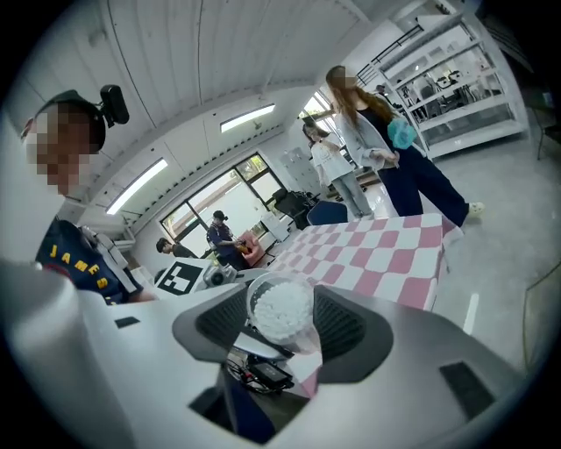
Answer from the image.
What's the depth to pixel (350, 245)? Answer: 0.50 meters
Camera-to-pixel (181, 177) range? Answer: 2.70 meters
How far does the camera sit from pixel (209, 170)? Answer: 3.14 meters
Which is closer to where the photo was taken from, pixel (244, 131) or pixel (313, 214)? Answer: Pixel (313, 214)
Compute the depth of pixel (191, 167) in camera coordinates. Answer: 2.73 meters
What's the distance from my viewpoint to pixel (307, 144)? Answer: 4.37 meters
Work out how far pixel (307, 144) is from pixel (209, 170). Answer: 3.44 meters
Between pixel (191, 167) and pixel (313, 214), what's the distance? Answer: 3.19 meters
